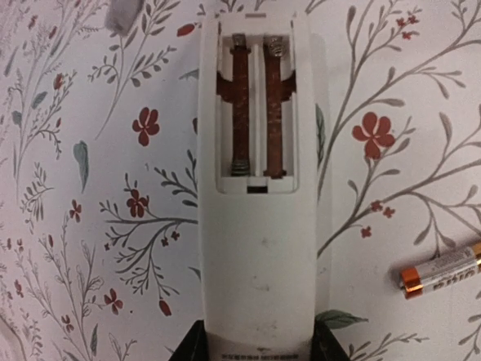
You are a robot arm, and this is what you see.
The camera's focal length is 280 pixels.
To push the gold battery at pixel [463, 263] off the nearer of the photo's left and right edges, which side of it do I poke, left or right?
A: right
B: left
B
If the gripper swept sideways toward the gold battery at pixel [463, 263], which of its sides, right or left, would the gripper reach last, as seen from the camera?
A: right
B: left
A
